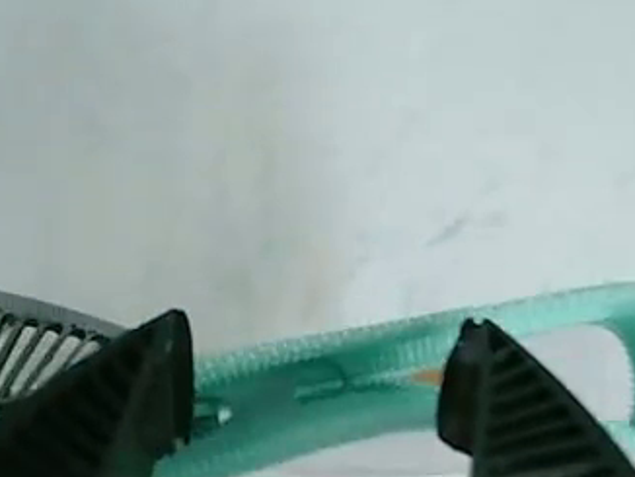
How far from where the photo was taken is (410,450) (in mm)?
338

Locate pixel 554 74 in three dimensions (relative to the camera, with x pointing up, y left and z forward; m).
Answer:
(0.068, -0.098, 0.380)

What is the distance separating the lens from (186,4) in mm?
358

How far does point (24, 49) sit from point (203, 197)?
0.095m

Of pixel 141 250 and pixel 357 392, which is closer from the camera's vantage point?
pixel 357 392

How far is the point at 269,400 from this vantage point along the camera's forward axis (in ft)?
0.479

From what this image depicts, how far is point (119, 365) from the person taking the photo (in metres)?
0.117

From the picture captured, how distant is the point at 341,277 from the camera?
348 mm

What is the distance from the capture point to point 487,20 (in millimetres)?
380

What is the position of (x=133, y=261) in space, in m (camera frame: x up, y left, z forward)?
(-0.009, 0.071, 0.336)

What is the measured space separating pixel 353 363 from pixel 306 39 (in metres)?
0.239

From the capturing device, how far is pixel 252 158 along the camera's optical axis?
0.351 meters

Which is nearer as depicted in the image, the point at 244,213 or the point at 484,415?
the point at 484,415

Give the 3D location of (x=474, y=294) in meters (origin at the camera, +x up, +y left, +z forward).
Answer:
(-0.022, -0.060, 0.357)

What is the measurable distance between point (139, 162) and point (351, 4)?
0.368 feet

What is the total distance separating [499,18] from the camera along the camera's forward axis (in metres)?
0.381

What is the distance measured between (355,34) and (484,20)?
0.055m

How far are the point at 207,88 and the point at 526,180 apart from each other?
13.4cm

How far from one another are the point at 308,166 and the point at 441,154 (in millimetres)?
54

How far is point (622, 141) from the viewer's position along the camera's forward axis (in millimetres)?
379

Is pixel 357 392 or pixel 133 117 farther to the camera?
pixel 133 117
